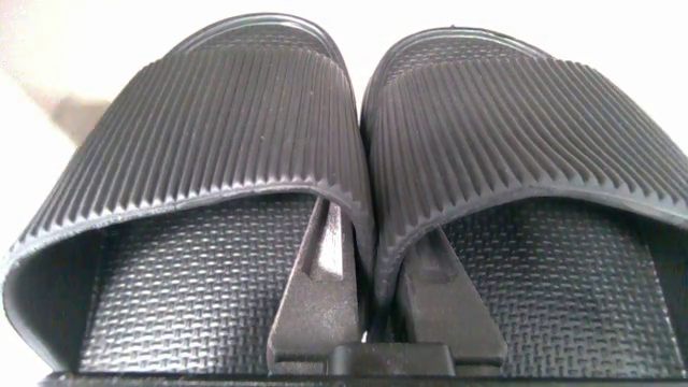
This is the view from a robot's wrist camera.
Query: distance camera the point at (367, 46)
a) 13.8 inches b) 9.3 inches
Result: b
